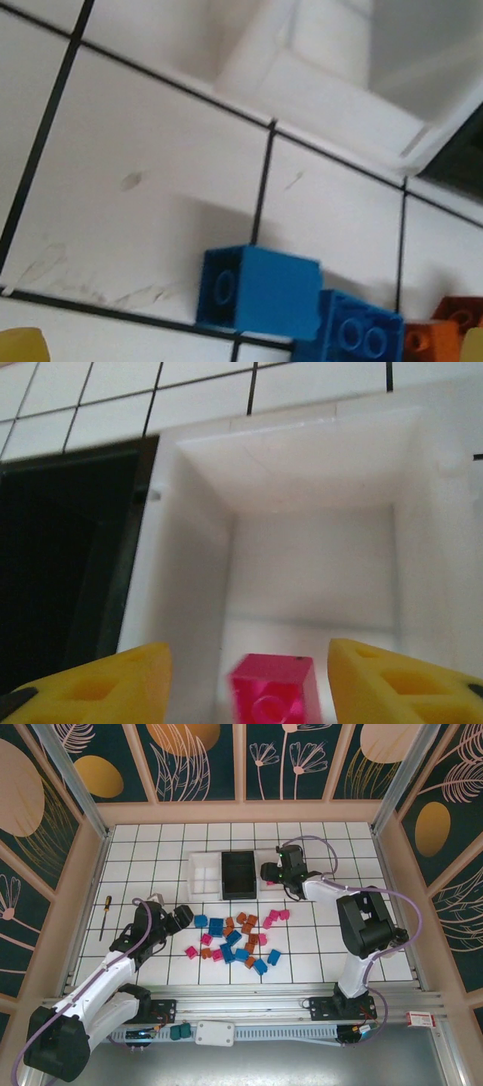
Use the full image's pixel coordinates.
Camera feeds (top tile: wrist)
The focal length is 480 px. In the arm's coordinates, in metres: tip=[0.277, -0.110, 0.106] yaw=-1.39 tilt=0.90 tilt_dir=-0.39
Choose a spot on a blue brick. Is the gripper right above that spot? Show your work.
Blue brick: pixel (261, 289)
Going straight down, the gripper lands at: (97, 327)
Gap right in the picture ≈ 0.051 m
Gap up in the picture ≈ 0.014 m
Picture right, in the arm's axes = (cos(yaw), sin(yaw)) = (cos(-1.39), sin(-1.39)) = (0.180, -0.984)
Picture up, in the arm's axes = (-sin(yaw), cos(yaw)) = (0.984, 0.180)
Move = gap right × picture right + gap up × picture up = 0.051 × (0.180, -0.984) + 0.014 × (0.984, 0.180) = (0.023, -0.048) m
Goal = tip + move = (0.277, -0.110) + (0.023, -0.048) = (0.300, -0.158) m
Length of the move = √(0.023² + (-0.048)²) = 0.053 m
Lined up (within 0.02 m)? 0.053 ≥ 0.02, so no
